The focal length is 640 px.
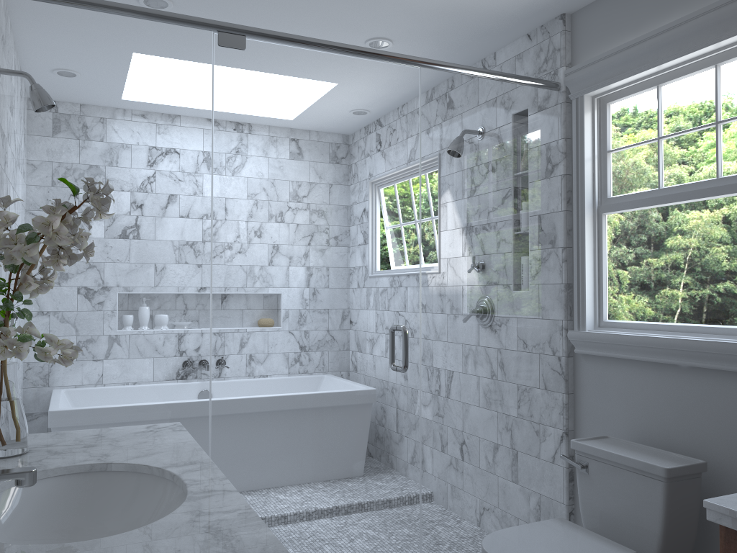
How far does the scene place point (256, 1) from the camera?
9.01 ft

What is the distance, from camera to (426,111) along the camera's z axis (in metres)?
7.04

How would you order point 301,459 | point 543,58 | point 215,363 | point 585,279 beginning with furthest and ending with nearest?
point 215,363 → point 301,459 → point 543,58 → point 585,279

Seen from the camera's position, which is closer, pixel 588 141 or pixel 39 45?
pixel 588 141

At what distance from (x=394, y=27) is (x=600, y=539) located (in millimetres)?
2334

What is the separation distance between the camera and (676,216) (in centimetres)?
1372

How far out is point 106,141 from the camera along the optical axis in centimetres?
672

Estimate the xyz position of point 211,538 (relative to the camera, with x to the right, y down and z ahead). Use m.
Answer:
(-0.26, 0.44, 1.07)

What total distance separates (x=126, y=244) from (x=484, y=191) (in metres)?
3.58

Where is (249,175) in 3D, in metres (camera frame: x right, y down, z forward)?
(-1.30, -1.10, 6.96)

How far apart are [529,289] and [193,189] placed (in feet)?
11.7

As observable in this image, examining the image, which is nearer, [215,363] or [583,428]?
[583,428]

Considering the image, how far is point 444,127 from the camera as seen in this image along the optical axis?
6.85 metres

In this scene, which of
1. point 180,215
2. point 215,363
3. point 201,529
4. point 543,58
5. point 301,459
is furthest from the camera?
point 180,215

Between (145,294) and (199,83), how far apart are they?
2.50m

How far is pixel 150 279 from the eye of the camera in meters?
6.19

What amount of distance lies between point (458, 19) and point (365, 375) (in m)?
3.97

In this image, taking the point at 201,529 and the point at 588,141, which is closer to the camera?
the point at 201,529

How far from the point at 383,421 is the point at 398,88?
3.60 metres

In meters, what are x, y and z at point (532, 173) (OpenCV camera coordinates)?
(1.63, -1.03, 6.34)

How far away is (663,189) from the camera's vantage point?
2.49m

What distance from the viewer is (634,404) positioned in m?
2.52

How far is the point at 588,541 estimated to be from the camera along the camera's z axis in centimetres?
213
